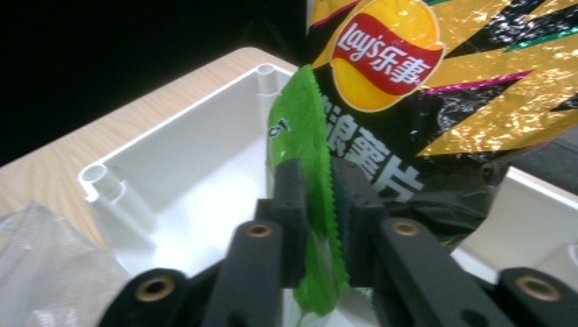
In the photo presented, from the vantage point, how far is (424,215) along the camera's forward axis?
145 millimetres

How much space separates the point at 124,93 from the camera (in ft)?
3.814

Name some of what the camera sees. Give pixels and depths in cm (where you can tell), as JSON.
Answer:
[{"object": "green snack bag", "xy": [307, 164]}, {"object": "white tray", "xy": [196, 157], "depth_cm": 27.8}]

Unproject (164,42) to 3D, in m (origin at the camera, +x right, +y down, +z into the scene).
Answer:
(-0.487, -0.474, 1.154)

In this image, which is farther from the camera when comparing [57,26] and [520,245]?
[57,26]

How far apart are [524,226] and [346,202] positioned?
18.3 centimetres

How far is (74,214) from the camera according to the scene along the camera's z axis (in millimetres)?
286

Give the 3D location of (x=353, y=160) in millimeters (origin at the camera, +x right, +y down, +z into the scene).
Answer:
(34, -2, 155)

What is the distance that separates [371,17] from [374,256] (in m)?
0.122

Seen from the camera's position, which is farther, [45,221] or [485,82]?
[45,221]

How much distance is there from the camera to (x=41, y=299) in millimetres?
130

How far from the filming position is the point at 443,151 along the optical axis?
0.392 feet

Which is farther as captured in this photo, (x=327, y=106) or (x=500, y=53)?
(x=327, y=106)

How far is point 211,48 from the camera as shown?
1.307m

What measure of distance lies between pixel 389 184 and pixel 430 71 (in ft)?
0.173

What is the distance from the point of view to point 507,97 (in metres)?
0.106

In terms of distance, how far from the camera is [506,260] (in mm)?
215

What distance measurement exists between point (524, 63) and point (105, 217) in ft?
0.809
